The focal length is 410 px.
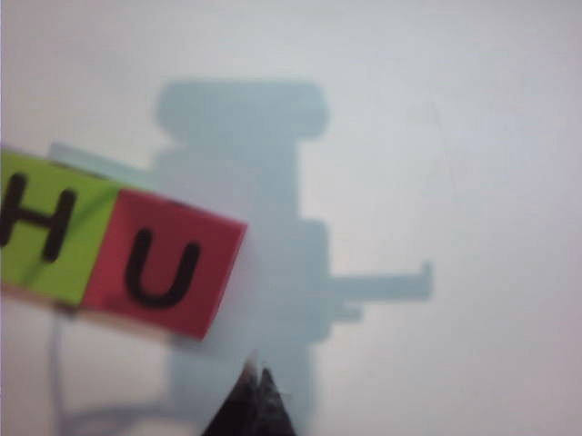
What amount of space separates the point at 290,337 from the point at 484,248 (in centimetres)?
11.6

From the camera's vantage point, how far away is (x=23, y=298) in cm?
20.8

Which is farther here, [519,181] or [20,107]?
[519,181]

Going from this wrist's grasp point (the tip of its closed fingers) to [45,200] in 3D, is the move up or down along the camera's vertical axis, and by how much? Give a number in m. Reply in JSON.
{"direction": "up", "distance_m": 0.044}

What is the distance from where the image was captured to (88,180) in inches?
6.58

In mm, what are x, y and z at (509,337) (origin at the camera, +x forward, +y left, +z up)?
(230, -118, -67)

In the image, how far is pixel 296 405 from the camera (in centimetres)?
22.1

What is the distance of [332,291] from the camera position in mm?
221

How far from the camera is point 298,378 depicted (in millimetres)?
221

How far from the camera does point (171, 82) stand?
211 millimetres

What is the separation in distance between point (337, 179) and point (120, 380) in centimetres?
15.3

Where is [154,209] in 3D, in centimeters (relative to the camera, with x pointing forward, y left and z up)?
(16.9, 5.8, 0.3)

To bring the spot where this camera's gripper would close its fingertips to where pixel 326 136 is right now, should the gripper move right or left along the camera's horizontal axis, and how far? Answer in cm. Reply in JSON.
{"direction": "right", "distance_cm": 2.5}

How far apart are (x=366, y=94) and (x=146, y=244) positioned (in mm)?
135

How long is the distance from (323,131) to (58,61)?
136 millimetres

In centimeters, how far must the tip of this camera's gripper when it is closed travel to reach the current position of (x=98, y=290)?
10.2

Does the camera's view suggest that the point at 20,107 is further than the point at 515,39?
No

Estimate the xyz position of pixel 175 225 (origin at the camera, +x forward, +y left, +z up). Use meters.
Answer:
(0.170, 0.050, -0.004)

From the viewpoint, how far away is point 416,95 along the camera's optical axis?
0.222 metres

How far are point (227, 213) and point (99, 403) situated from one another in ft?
0.387

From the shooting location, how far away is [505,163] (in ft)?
0.745

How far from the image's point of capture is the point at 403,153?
0.729 feet

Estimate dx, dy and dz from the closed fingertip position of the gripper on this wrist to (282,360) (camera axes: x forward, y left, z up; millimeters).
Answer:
(124, -2, -39)

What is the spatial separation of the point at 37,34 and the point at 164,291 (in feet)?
0.477
